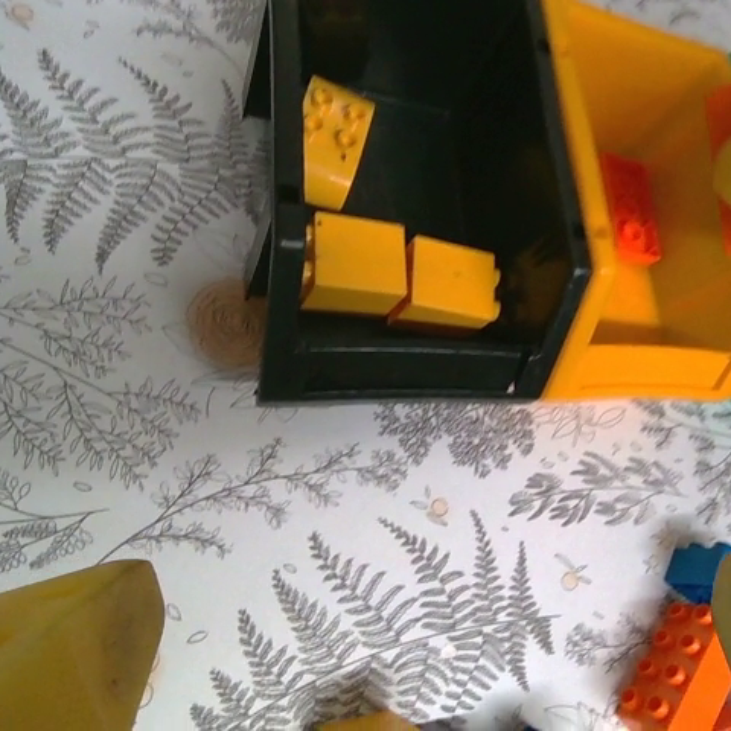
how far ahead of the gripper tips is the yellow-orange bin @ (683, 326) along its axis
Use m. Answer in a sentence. The along-axis distance from the fingertips to the yellow-orange bin @ (683, 326) works out to 0.234 m.
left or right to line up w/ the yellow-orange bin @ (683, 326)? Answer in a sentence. With respect to the fingers, the yellow-orange bin @ (683, 326) is located on the right.
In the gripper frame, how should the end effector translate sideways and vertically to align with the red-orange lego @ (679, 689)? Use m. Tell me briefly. You'd move 0.106 m right and 0.160 m down.
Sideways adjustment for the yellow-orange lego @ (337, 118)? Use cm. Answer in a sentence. The off-center distance of the yellow-orange lego @ (337, 118) from the gripper centerline is 4.3 cm left.
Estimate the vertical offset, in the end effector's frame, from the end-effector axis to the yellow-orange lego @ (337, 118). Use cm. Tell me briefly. Move 5.6 cm up.
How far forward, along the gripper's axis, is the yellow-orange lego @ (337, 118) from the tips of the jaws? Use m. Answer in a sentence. To be level with the yellow-orange lego @ (337, 118), the gripper must still advance 0.223 m.
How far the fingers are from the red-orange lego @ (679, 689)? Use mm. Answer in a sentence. The distance from the fingertips to the red-orange lego @ (679, 689) is 214 mm.
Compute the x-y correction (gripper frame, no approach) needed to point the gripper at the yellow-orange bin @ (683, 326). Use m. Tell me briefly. You'd move 0.139 m right and 0.051 m down.
